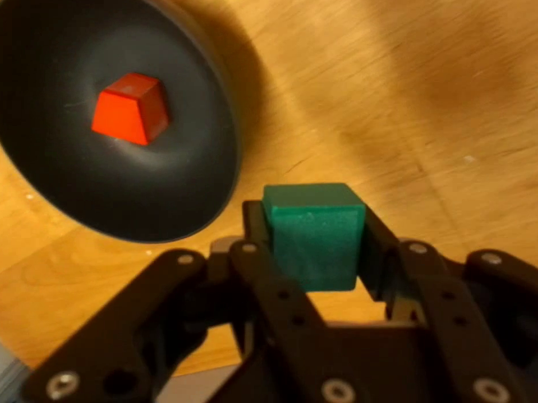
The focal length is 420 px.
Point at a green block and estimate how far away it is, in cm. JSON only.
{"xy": [315, 249], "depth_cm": 14.6}
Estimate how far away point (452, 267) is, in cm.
12.5
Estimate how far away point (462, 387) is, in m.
0.070
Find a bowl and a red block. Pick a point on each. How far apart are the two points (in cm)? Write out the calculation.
Bowl: at (38, 64), depth ≈ 27.7 cm
Red block: at (127, 110), depth ≈ 25.5 cm
Difference in the image plane ≈ 7.3 cm
Depth difference = 27.7 − 25.5 = 2.2 cm
Straight-line distance = √(difference in the image plane² + depth difference²) = √(7.3² + 2.2²) = 7.6 cm
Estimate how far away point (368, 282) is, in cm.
14.7
